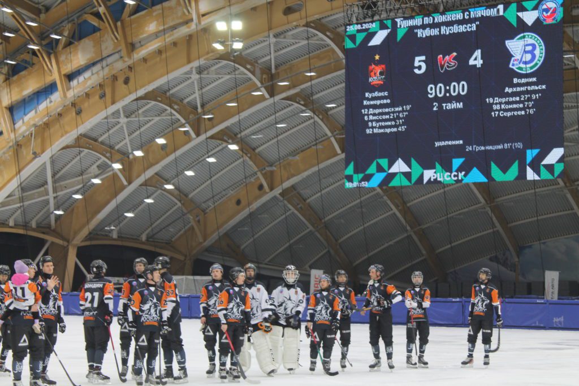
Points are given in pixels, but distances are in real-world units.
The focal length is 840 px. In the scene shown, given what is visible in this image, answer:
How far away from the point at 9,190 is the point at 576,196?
30.3 meters

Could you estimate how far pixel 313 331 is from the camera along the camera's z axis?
15.1m

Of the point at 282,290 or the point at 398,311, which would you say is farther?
the point at 398,311

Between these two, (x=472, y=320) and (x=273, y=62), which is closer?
(x=472, y=320)

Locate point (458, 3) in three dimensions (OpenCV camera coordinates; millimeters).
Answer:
(5762, -6444, 28656)

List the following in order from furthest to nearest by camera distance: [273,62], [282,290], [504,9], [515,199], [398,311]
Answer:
1. [515,199]
2. [273,62]
3. [398,311]
4. [504,9]
5. [282,290]

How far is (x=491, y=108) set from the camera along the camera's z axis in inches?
966

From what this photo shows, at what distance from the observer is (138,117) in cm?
3934

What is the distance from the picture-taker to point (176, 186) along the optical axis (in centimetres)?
4881

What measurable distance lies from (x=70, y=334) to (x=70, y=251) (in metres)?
23.9

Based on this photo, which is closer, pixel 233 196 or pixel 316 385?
pixel 316 385

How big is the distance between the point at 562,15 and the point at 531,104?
2648 millimetres

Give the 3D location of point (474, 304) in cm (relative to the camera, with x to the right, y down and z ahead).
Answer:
(359, 218, 1638)

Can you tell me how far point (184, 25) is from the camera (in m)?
32.6

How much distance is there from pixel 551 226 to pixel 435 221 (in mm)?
7266

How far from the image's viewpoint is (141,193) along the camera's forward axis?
48188 millimetres

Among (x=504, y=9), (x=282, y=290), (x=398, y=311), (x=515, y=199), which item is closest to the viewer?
(x=282, y=290)

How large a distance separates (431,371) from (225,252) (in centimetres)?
4076

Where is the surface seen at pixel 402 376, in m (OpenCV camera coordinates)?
(1.93, 3.13, 14.38)

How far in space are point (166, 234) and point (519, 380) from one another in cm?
4131

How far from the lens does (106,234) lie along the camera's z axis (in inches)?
2000

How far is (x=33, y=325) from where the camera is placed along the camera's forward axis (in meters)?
12.4

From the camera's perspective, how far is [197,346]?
20719 mm
